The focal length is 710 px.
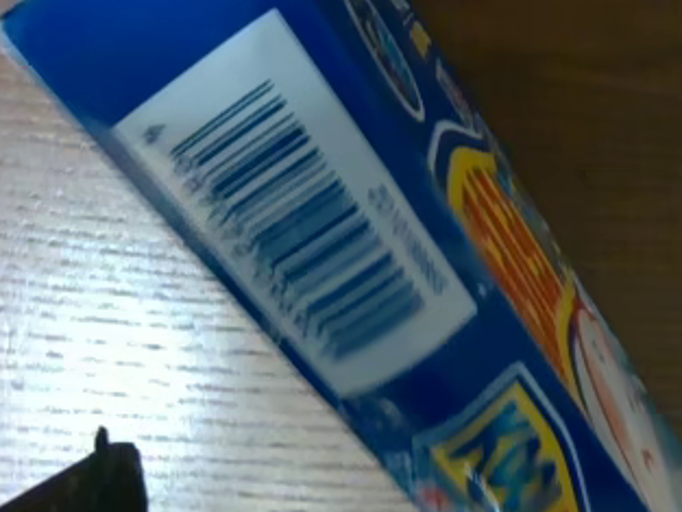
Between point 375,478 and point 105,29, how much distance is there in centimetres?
15.8

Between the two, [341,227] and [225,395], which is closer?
[341,227]

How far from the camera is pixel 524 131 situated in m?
0.164

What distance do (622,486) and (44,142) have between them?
147mm

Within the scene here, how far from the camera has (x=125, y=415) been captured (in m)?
0.193

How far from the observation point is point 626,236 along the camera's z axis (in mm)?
171

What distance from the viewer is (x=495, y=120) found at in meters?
0.164

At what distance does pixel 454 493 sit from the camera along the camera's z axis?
73 millimetres

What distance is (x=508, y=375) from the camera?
70 millimetres

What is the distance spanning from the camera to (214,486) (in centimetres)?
19.9

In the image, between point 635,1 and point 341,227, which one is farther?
point 635,1

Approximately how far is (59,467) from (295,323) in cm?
15.5

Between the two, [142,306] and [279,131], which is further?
[142,306]

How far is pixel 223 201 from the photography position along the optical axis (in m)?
0.067

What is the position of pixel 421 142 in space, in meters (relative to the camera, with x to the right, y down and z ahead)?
(0.008, -0.012, 0.072)

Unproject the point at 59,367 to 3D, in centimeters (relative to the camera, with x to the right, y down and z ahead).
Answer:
(-7.0, 2.8, 19.0)

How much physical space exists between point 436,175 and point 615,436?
4.4cm

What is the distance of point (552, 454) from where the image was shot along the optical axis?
0.072 m

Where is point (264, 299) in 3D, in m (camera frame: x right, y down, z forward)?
(-0.007, 0.004, 0.069)

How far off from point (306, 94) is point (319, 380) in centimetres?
2.8

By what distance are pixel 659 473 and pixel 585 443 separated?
4.1 centimetres

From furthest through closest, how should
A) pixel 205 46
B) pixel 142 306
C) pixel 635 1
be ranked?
pixel 142 306 > pixel 635 1 > pixel 205 46

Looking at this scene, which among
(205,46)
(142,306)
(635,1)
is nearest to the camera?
(205,46)
